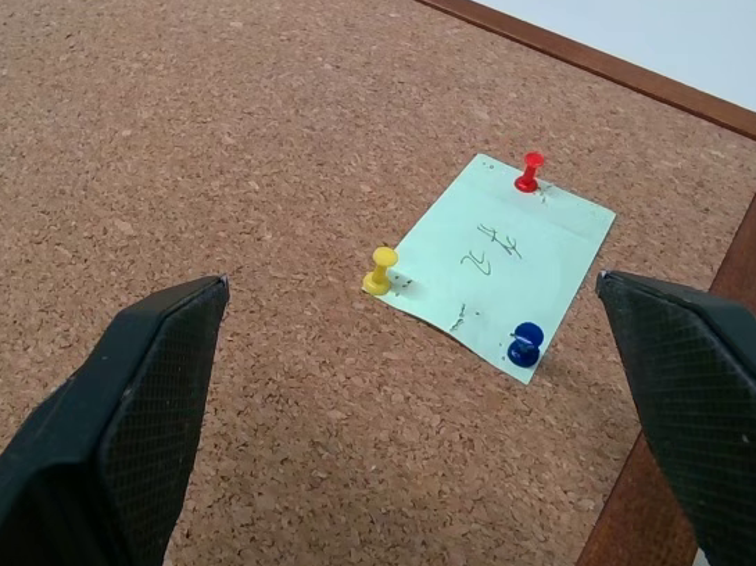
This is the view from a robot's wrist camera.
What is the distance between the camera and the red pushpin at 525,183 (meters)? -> 0.182
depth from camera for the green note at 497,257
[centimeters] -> 16.1
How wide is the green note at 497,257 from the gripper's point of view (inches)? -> 1.9
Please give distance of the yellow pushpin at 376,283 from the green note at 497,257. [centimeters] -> 3.8
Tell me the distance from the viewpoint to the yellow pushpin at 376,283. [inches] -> 5.9
